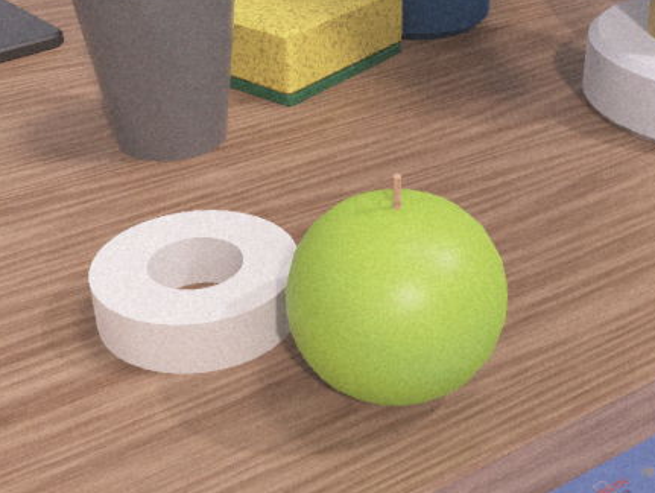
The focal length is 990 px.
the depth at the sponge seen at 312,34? The sponge seen at 312,34 sits about 477 millimetres away.
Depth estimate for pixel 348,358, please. Approximately 271 millimetres.
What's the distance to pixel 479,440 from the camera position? Pixel 479,440 sits about 286 millimetres away.
